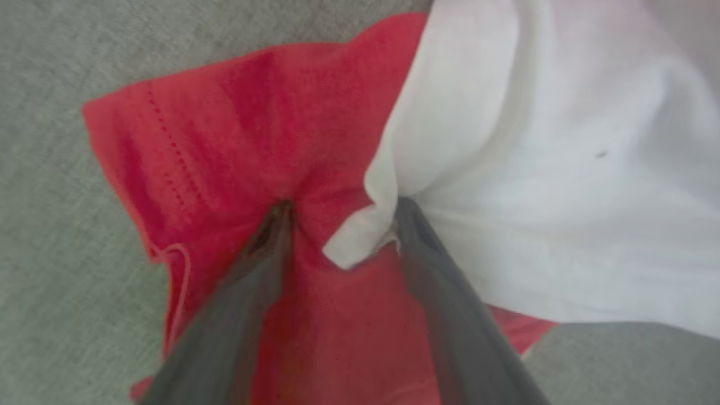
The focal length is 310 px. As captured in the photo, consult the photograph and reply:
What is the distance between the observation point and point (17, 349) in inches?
3.13

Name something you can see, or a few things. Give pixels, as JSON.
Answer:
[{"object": "red hem", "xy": [160, 151]}]

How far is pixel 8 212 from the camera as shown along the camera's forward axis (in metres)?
0.075

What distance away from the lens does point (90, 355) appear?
8.6cm

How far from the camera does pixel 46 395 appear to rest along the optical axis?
84 mm

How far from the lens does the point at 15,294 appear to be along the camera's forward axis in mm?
77

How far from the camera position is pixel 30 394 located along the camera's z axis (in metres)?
0.083

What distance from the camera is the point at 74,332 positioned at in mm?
85

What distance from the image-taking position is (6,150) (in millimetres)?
75
